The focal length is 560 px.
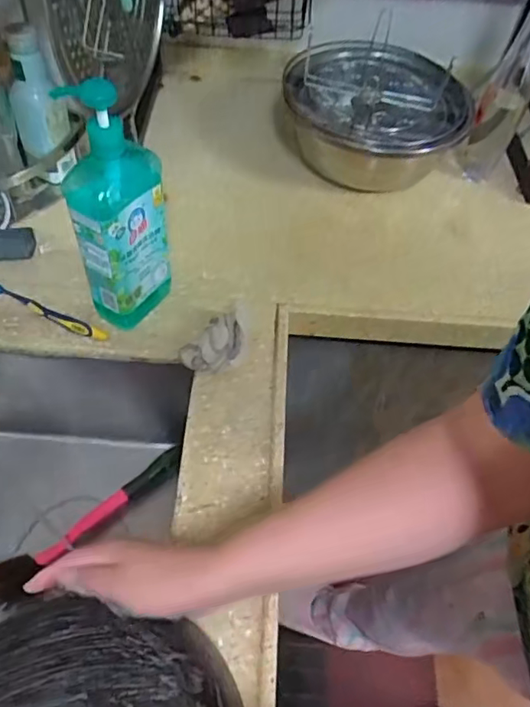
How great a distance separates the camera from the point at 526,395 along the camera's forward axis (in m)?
0.345

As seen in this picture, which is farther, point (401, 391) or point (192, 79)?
point (192, 79)

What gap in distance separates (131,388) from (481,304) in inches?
19.85

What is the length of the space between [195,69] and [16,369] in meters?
0.634

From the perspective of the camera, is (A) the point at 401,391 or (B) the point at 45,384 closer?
(B) the point at 45,384

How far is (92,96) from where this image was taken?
0.493 meters

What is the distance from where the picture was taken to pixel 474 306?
29.44 inches

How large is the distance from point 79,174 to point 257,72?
60.4 centimetres

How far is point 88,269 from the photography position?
631 mm

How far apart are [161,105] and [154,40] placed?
0.665 ft

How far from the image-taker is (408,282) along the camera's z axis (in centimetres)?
77.1

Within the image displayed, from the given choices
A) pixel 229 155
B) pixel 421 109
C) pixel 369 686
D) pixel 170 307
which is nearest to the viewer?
pixel 170 307

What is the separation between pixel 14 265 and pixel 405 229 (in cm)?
55.6

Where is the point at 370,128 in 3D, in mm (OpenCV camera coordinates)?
(153, -325, 818)

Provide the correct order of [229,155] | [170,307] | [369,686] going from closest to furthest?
[170,307], [229,155], [369,686]

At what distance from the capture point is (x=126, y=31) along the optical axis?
2.331 feet

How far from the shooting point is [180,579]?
1.375 feet

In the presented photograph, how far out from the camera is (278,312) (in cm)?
72.9

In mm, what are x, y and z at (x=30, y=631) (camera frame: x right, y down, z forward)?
(-181, 215, 424)

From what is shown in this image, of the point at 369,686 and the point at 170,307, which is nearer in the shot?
the point at 170,307

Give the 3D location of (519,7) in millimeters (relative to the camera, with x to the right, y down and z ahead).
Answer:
(415, -563, 924)

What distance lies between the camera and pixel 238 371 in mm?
666

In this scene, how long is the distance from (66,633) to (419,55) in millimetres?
945
